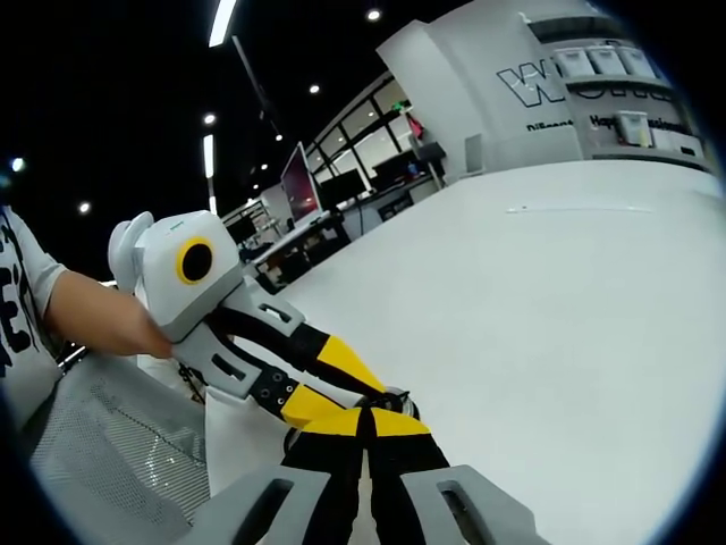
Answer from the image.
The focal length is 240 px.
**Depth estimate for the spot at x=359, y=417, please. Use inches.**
It's about 3.7in away.

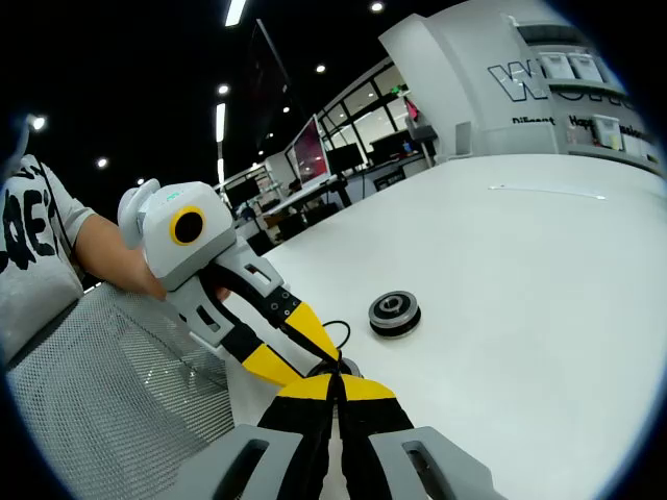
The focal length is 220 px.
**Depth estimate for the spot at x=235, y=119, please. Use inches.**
It's about 105.3in away.

